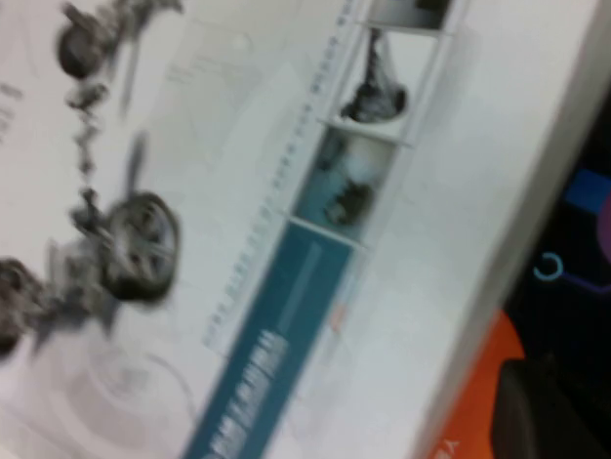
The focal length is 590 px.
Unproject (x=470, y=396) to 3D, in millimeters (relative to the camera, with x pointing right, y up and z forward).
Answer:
(39, -40, 140)

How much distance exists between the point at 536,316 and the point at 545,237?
0.018 metres

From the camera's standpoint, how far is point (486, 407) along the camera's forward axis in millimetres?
138

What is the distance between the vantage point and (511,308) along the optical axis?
0.457 ft

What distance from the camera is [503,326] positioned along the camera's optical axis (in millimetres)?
140

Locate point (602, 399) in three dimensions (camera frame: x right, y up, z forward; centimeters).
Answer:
(4.9, -2.8, 9.7)

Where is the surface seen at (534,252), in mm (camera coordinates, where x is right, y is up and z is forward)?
(53, -5, 138)

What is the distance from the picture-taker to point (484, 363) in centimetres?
14.0

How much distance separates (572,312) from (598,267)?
1.2cm

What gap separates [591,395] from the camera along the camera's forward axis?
0.099 m

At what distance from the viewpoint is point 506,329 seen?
13.9cm

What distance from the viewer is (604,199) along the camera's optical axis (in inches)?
5.25

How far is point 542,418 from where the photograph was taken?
0.091 m

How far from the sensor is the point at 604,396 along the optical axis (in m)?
0.099
